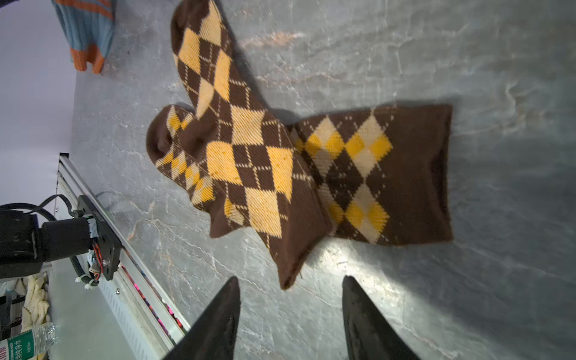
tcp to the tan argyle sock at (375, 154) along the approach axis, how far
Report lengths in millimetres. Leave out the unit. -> 52
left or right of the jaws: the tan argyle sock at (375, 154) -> right
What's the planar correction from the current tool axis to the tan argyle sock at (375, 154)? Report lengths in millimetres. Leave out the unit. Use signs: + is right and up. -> 51, 44
